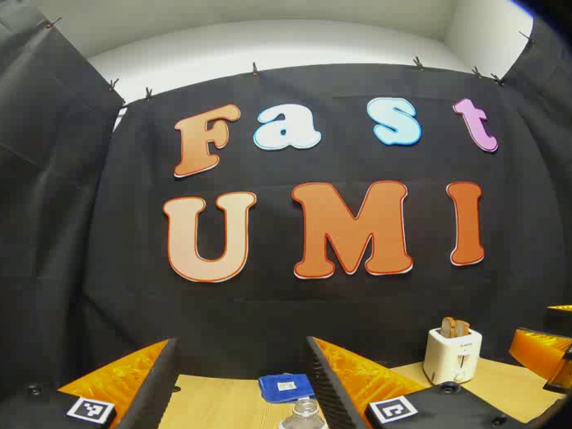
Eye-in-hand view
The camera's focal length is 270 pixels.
[INFO] sensor-to-blue folded cloth at (285, 386) distance: 57.2 cm
[INFO] camera-nearest of point (25, 148) and point (146, 58): Point (25, 148)
[INFO] point (127, 393) to the blue folded cloth at (285, 386) straight line: 67.4 cm
[INFO] point (129, 268) or point (400, 146) farther away: Point (400, 146)
[INFO] straight-line distance point (25, 148) to point (129, 268): 57.2 cm
[INFO] lens-to-point (127, 393) distance: 6.9 cm
